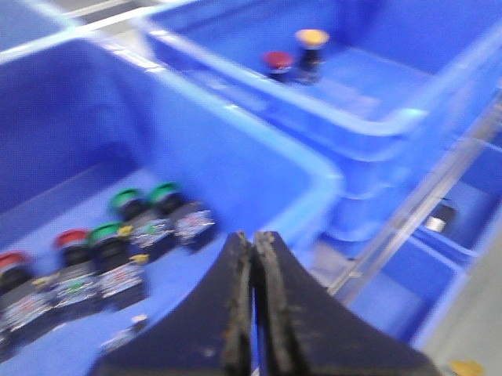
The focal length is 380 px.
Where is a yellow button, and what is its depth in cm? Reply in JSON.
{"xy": [311, 37], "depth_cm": 59.1}
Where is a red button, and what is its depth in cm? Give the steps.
Pixel: (276, 59)
Edge pixels: (263, 60), (292, 60)
Span in the image = 292 - 263 = 29 px
Real span ≈ 4.0 cm
Depth = focal length · real span / span in the image = 380 · 4.0 / 29 = 52.4 cm
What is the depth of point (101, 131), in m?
0.47
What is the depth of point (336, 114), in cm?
29.2
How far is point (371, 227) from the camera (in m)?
0.38
